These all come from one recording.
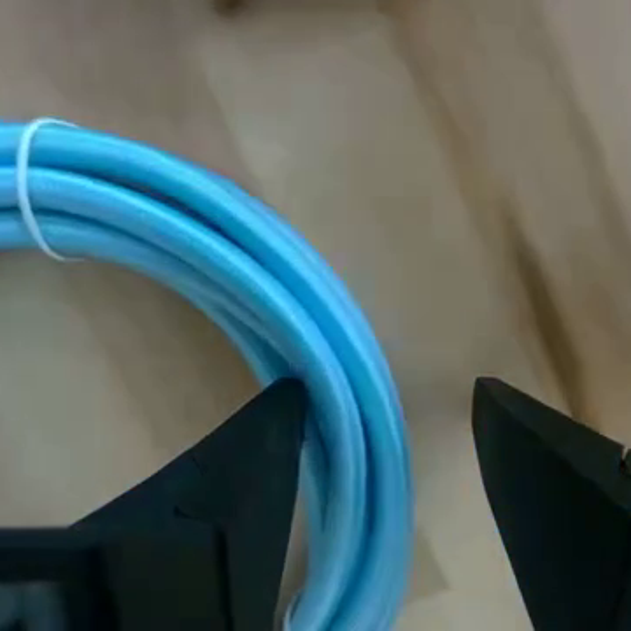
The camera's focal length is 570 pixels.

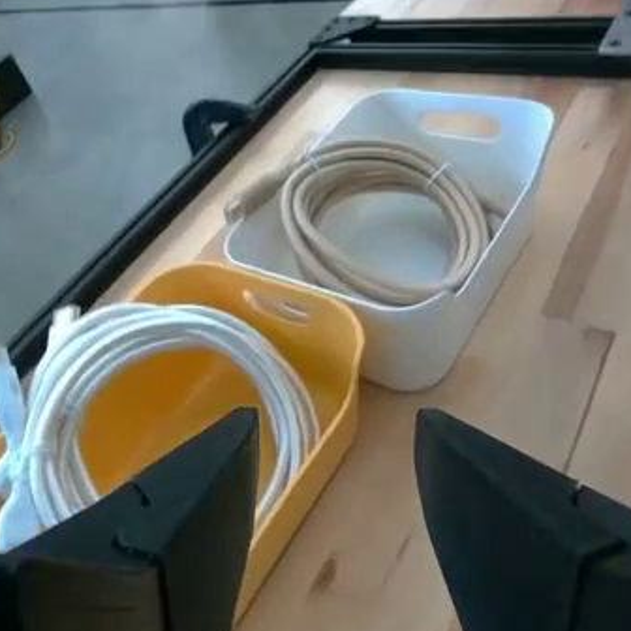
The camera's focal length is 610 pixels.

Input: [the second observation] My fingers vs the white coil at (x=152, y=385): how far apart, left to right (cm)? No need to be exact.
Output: left: 8 cm
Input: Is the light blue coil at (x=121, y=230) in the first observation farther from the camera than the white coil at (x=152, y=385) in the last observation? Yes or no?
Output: no
